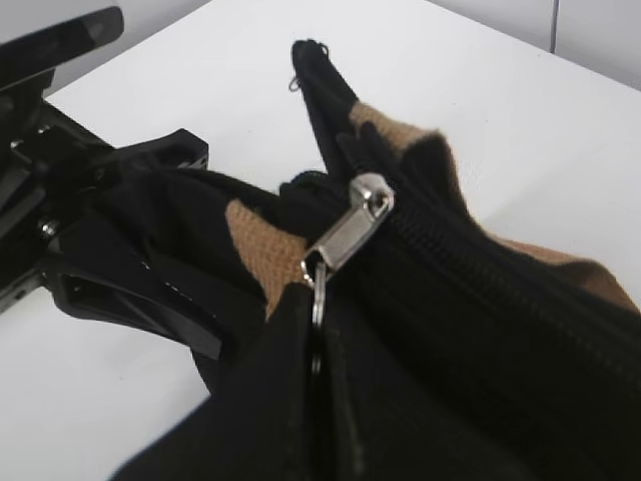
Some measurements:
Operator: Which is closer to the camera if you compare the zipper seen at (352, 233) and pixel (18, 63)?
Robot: The zipper seen at (352, 233)
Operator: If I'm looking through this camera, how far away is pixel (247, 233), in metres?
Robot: 0.124 m
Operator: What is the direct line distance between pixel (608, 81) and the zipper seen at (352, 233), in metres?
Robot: 0.362 m
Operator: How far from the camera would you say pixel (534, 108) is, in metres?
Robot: 0.378 m
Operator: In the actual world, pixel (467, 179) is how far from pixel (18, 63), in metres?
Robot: 0.278 m
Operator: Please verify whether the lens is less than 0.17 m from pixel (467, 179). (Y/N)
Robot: N
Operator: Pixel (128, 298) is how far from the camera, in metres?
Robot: 0.210 m
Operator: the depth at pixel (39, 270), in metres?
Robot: 0.201 m
